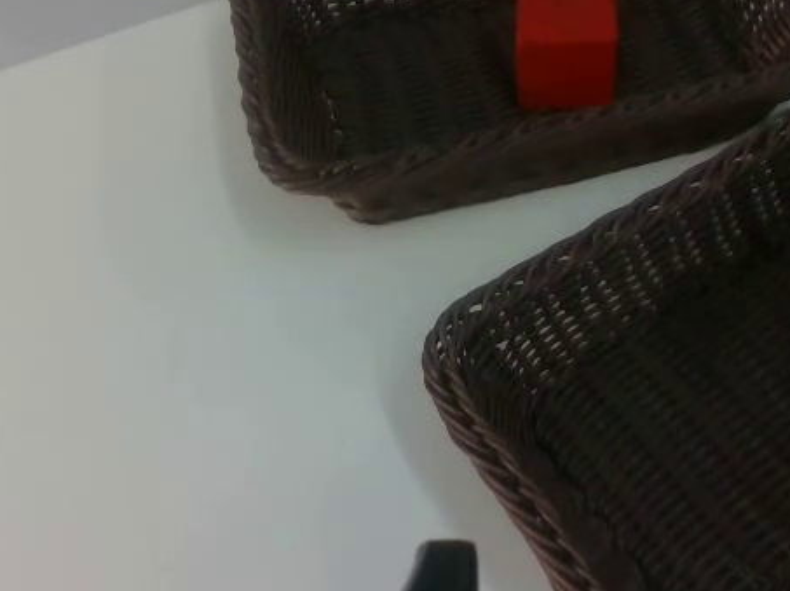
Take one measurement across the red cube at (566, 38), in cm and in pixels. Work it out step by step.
True size ≈ 4.9 cm
Edges: (517, 38), (618, 38)
Apparent size = 618 - 517 = 101 px
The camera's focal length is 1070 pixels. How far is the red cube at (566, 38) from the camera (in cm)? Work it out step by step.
Depth = focal length * true size / apparent size = 1070 * 4.9 / 101 = 51.9 cm
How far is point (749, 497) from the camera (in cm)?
44.8
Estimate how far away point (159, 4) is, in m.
0.66
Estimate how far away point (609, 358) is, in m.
0.49
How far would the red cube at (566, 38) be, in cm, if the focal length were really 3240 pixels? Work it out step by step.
Depth = focal length * true size / apparent size = 3240 * 4.9 / 101 = 157.2 cm
